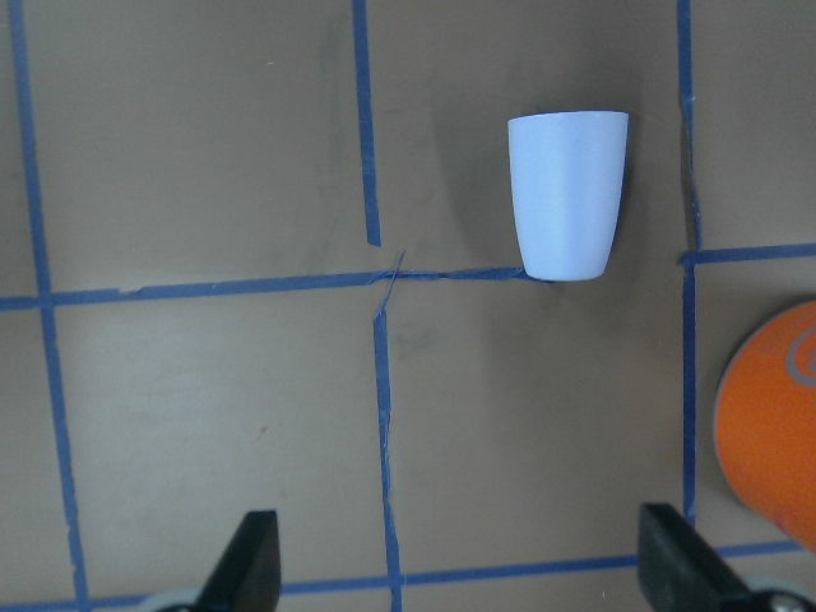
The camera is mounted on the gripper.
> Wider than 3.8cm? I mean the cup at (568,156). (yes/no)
yes
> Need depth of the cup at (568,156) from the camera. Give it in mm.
around 371mm
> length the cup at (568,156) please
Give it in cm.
around 10.7cm
